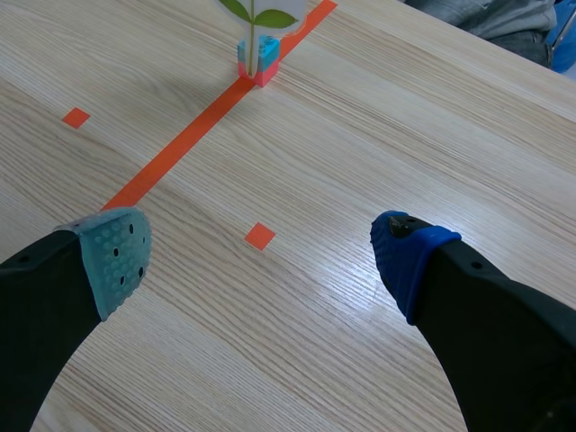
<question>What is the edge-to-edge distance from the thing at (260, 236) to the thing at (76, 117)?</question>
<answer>20.0 cm</answer>
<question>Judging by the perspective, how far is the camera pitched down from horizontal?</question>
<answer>63 degrees</answer>
